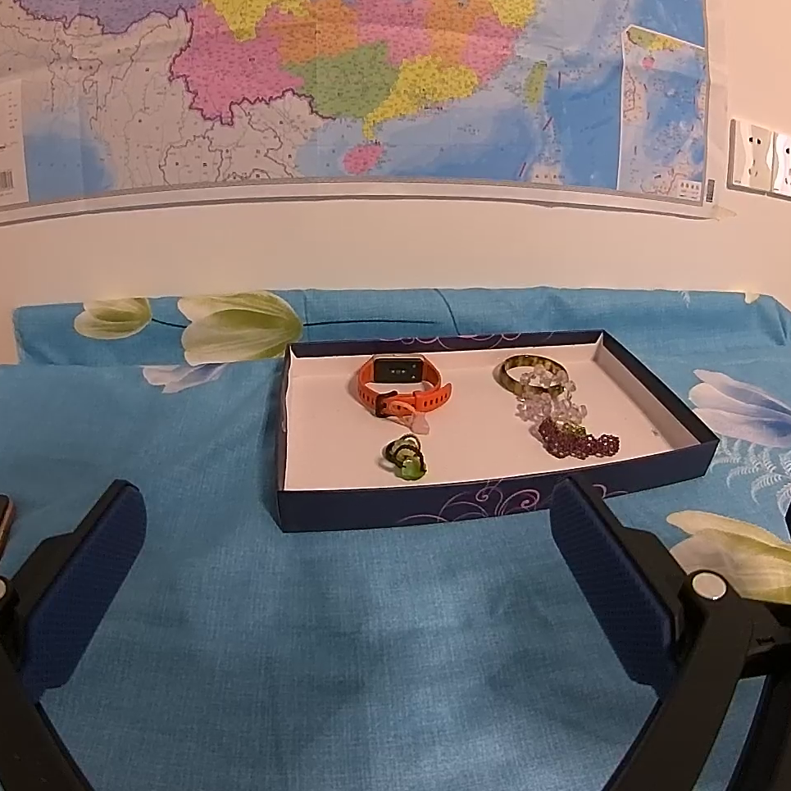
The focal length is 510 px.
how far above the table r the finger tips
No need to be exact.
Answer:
0.12 m
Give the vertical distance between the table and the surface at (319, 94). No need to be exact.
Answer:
0.23 m
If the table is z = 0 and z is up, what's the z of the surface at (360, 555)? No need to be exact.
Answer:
0.00 m
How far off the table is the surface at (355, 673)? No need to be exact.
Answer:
0.00 m
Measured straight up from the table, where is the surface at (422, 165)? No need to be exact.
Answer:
0.16 m
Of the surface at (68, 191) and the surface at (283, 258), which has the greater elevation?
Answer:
the surface at (68, 191)
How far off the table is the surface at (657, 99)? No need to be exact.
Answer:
0.26 m
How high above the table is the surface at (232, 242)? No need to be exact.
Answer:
0.09 m
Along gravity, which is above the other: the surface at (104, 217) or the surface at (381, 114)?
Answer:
the surface at (381, 114)
